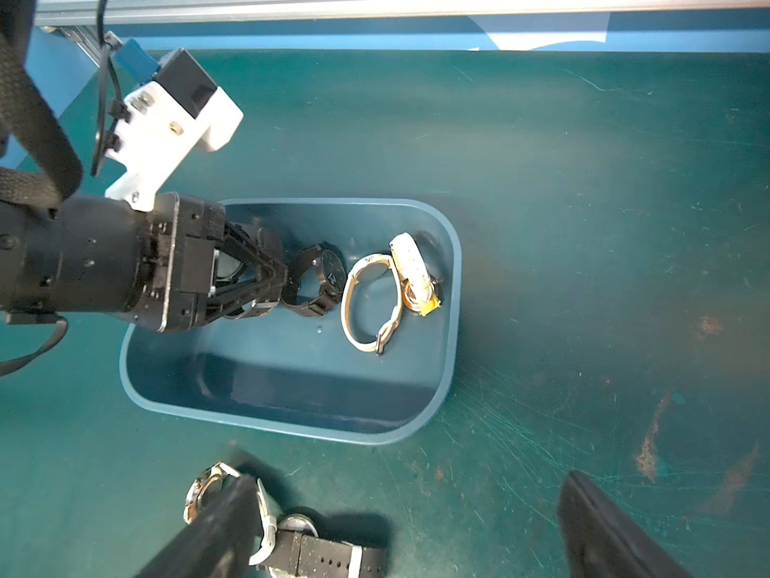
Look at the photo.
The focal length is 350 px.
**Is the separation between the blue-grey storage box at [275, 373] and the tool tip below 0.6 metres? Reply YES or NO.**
YES

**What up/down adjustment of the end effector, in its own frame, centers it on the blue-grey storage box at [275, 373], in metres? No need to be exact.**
0.10 down

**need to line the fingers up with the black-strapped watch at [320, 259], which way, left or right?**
left

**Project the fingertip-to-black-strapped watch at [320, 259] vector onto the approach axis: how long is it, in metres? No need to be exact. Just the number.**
0.22

